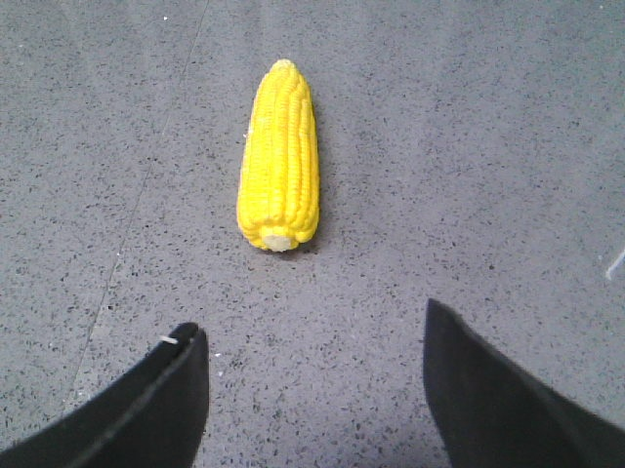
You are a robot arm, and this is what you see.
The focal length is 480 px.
Grasp planning: width of the corn near (x=278, y=187)? Tell me briefly. Roughly 47 mm.
Where along the depth axis is the corn near (x=278, y=187), counting from the camera? Tell me briefly. Approximately 284 mm.
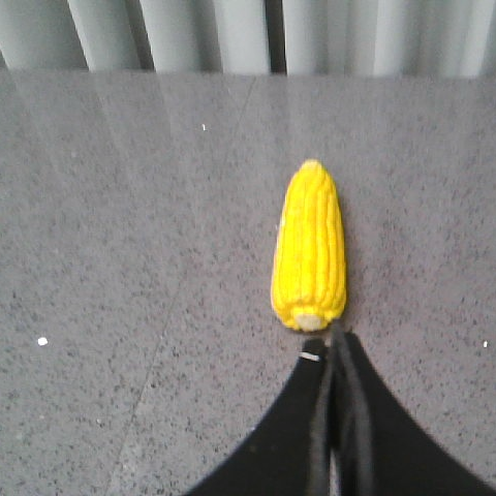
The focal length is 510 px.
Where along the depth axis is the corn near (x=308, y=288), counting from the camera? Tell me briefly. Approximately 324 mm.
